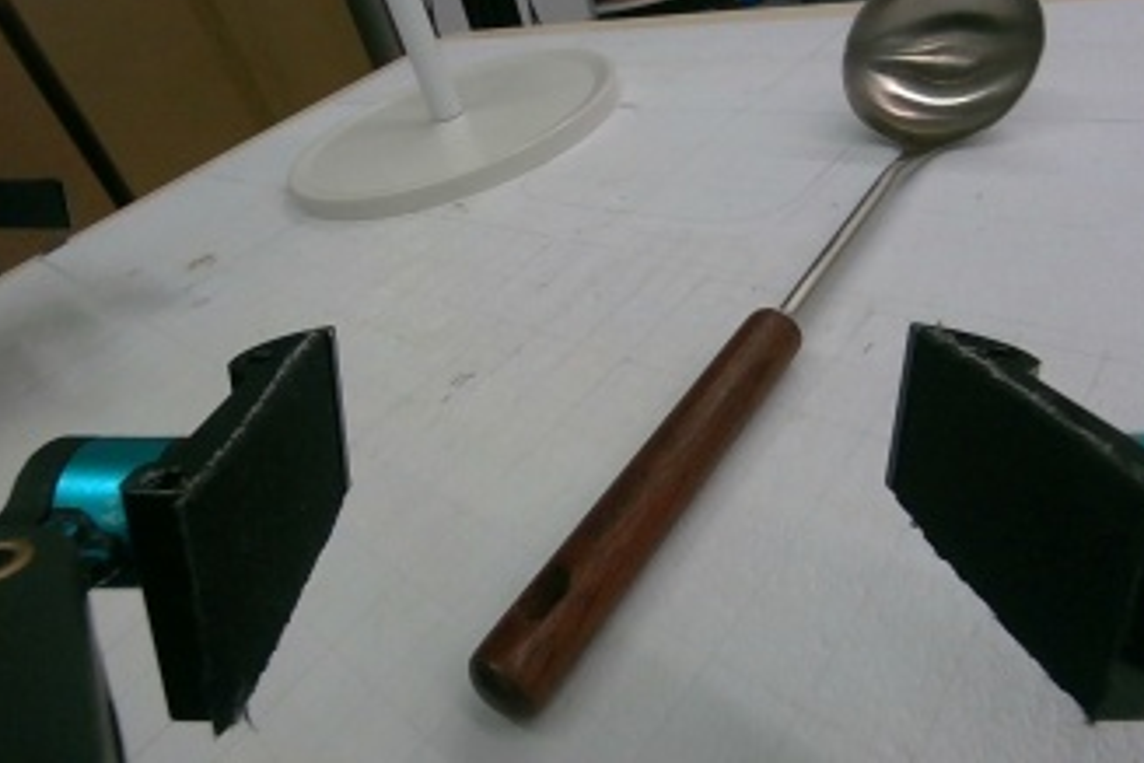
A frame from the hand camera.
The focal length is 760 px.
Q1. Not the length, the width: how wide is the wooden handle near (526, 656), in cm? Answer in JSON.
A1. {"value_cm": 1.6}

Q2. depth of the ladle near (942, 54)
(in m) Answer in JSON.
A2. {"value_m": 0.284}

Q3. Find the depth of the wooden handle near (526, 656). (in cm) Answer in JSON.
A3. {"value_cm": 14.9}

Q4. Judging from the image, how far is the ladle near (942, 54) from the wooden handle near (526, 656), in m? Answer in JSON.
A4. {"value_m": 0.266}

